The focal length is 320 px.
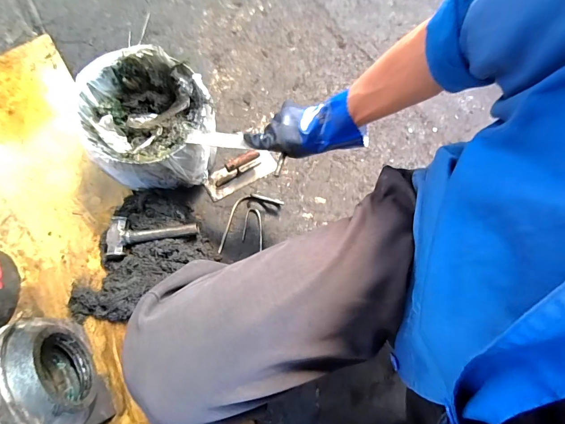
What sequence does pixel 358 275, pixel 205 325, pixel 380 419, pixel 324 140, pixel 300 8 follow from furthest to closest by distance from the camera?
pixel 300 8, pixel 380 419, pixel 324 140, pixel 358 275, pixel 205 325

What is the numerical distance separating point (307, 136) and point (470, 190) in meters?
0.34

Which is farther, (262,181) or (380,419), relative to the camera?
(262,181)

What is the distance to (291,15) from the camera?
1104 millimetres

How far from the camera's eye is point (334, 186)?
2.851 feet

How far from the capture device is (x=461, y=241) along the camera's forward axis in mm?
277

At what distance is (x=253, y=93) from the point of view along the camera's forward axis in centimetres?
98.6

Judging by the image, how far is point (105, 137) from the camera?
0.75m

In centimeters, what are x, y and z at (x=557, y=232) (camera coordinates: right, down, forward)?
(16.1, 1.2, 19.0)

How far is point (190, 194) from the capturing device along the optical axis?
0.85m

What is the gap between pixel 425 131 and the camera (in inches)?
35.91

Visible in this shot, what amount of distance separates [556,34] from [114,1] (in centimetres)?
135.7

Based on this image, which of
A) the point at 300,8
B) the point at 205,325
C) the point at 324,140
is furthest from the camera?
the point at 300,8

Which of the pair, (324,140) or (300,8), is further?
(300,8)

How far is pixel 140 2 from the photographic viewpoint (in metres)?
1.12

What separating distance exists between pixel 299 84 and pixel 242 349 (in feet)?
2.94

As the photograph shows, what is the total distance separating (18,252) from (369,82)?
0.91m

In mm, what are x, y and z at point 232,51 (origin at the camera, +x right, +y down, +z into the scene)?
(-162, -519, 1050)

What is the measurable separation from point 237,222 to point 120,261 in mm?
295

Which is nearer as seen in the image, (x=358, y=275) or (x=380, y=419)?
(x=358, y=275)

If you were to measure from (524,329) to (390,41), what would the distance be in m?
1.14

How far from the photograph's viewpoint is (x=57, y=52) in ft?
3.45

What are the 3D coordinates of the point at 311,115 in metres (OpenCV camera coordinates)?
(0.051, -0.171, 0.576)
